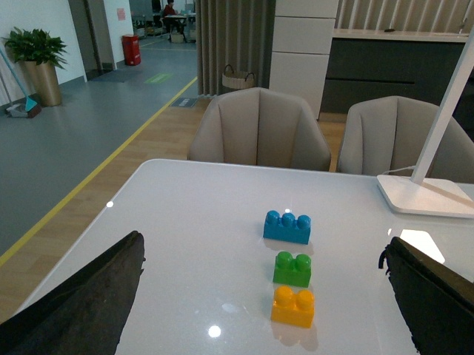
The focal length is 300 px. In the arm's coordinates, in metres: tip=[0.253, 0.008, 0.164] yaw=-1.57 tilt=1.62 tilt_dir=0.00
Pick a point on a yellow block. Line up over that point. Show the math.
Yellow block: pixel (292, 307)
Where the gripper would land: below the picture
Offset right in the picture ≈ 0.085 m
Offset up in the picture ≈ 0.223 m
Picture right, in the arm's axes = (cos(yaw), sin(yaw)) = (cos(-1.57), sin(-1.57)) = (0.001, -1.000)
Picture up, in the arm's axes = (-sin(yaw), cos(yaw)) = (1.000, 0.001)
Move = offset right × picture right + offset up × picture up = 0.085 × (0.001, -1.000) + 0.223 × (1.000, 0.001) = (0.223, -0.085) m
Goal = tip + move = (0.253, 0.008) + (0.223, -0.085) = (0.476, -0.077) m
Distance to move = √(0.223² + (-0.085)²) = 0.239 m
Lined up before the move (within 0.02 m)? 0.239 ≥ 0.02, so no
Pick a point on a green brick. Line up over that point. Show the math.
Green brick: pixel (292, 268)
Where the gripper would land: below the picture
Offset right in the picture ≈ 0.097 m
Offset up in the picture ≈ 0.298 m
Picture right, in the arm's axes = (cos(yaw), sin(yaw)) = (cos(-1.57), sin(-1.57)) = (0.001, -1.000)
Picture up, in the arm's axes = (-sin(yaw), cos(yaw)) = (1.000, 0.001)
Move = offset right × picture right + offset up × picture up = 0.097 × (0.001, -1.000) + 0.298 × (1.000, 0.001) = (0.298, -0.097) m
Goal = tip + move = (0.253, 0.008) + (0.298, -0.097) = (0.551, -0.089) m
Distance to move = √(0.298² + (-0.097)²) = 0.313 m
Lined up before the move (within 0.02 m)? 0.313 ≥ 0.02, so no
